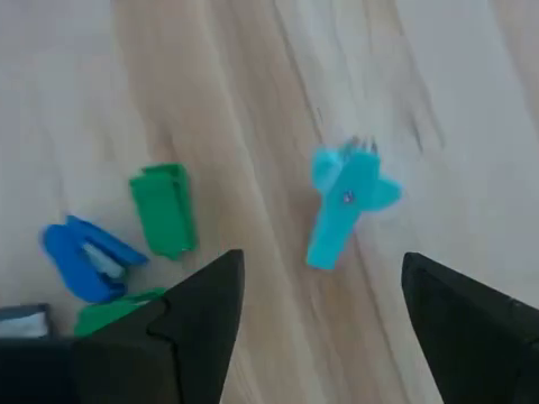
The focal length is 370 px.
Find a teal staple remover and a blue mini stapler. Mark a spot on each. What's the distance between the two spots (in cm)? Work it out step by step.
Teal staple remover: at (358, 191), depth ~ 13.0 cm
Blue mini stapler: at (91, 256), depth ~ 15.2 cm
Difference across the image ~ 11.1 cm
Depth difference = 15.2 - 13.0 = 2.2 cm
Straight-line distance = sqrt(difference across the image**2 + depth difference**2) = sqrt(11.1**2 + 2.2**2) = 11.3 cm
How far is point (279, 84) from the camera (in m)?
0.172
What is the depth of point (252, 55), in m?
0.173
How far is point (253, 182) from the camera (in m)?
0.168
